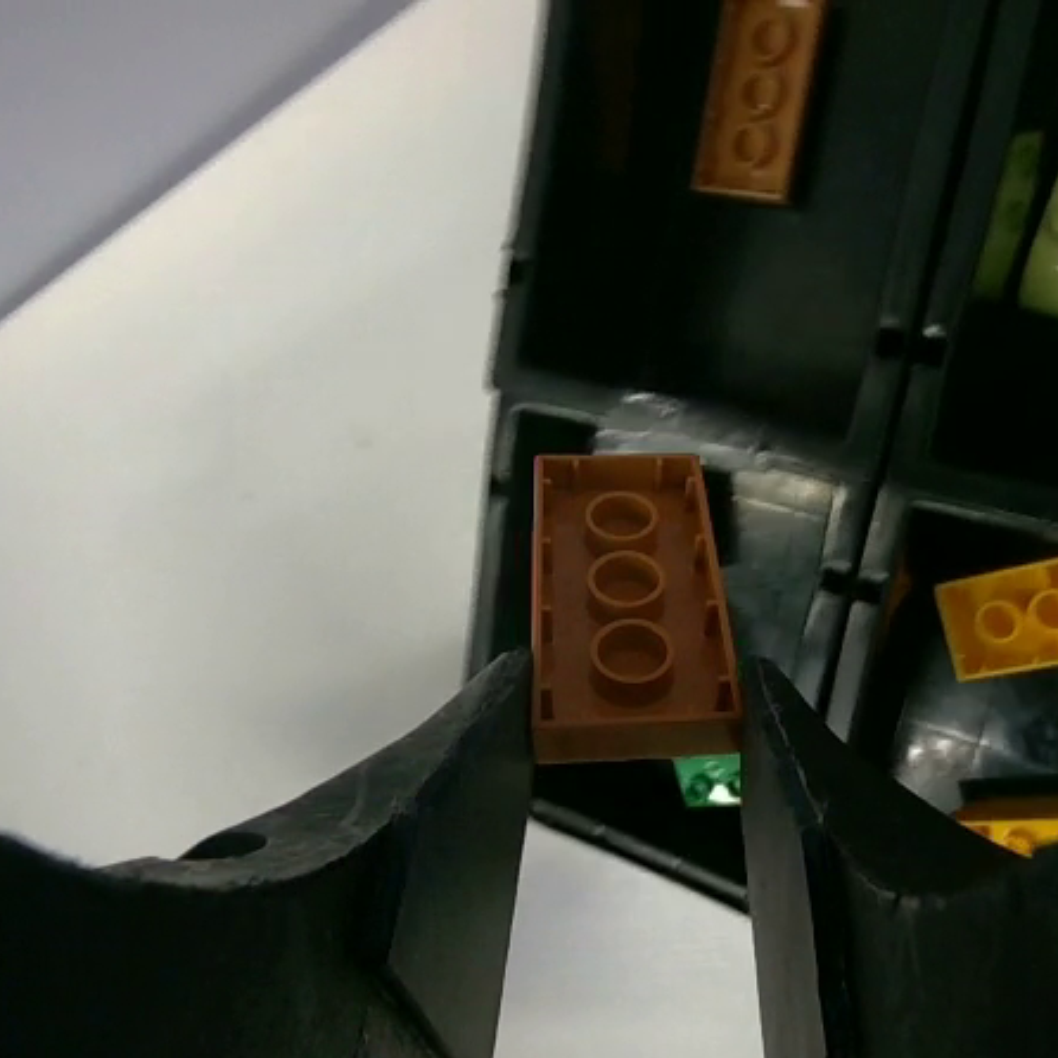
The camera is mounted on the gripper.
Would you say the brown-orange brick at (x=632, y=606) is narrower than 8 cm?
A: Yes B: No
A
The brown-orange brick at (x=632, y=606) is fixed in place; which horizontal direction should the tray at (x=919, y=357) be shifted to reach it?
A: right B: left
B
which way does the tray at (x=919, y=357) move in the image to get to the brown-orange brick at (x=632, y=606), up or down?
A: down B: up
A
